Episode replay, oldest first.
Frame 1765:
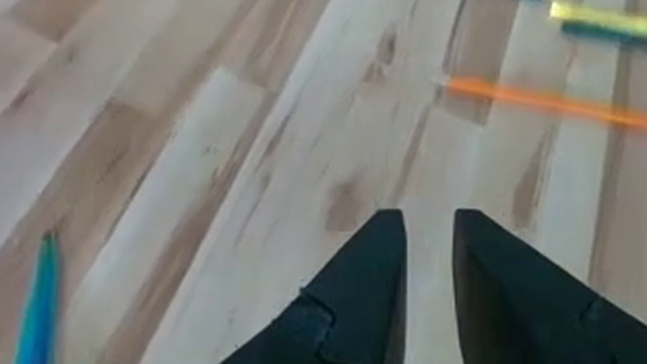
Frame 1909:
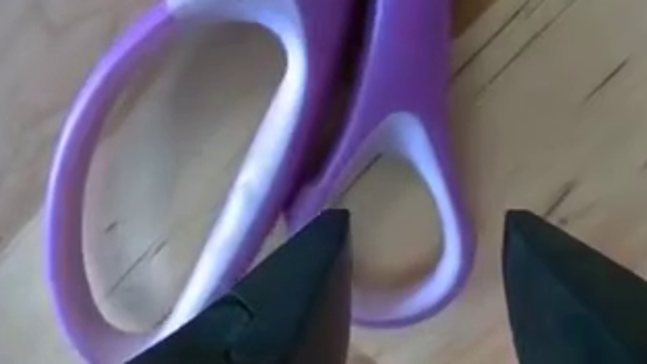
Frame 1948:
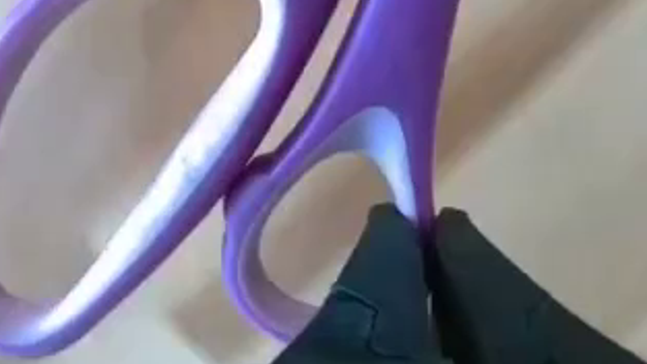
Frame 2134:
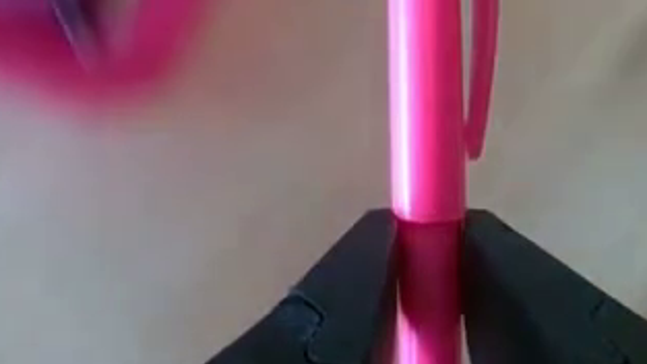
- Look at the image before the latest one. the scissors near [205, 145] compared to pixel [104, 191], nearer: the scissors near [205, 145]
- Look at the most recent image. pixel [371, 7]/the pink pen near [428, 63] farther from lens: pixel [371, 7]
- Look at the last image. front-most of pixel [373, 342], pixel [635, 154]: pixel [373, 342]
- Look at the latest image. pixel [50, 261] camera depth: 17 centimeters
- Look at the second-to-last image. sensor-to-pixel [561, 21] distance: 14 centimeters
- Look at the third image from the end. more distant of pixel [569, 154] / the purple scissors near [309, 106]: pixel [569, 154]
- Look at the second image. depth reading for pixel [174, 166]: 12 centimeters
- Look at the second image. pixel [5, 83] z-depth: 12 centimeters
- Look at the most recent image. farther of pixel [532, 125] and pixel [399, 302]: pixel [532, 125]
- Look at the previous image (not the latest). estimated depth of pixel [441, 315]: 9 centimeters
